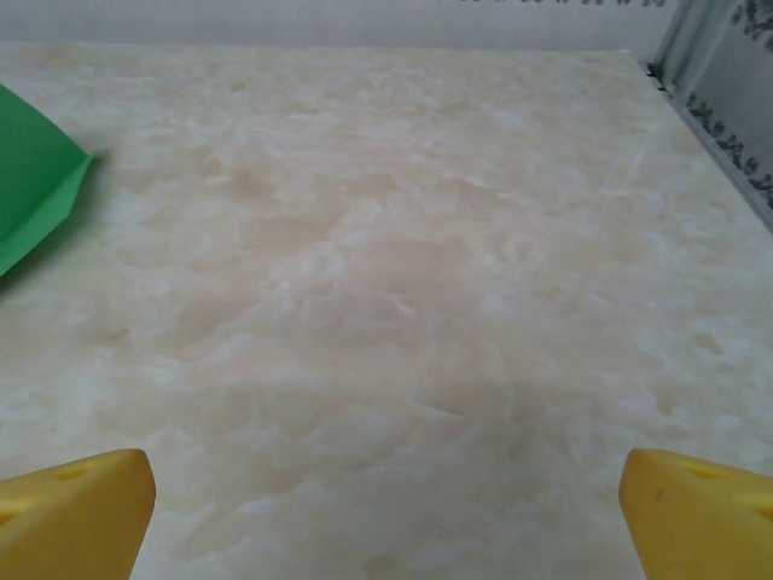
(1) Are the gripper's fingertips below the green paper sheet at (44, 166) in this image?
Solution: yes
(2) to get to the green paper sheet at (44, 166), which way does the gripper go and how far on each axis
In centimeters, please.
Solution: left: 21.7 / up: 1.6 / forward: 23.7
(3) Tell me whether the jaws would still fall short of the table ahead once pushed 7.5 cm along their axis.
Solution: yes
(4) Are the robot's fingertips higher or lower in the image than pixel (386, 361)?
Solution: lower
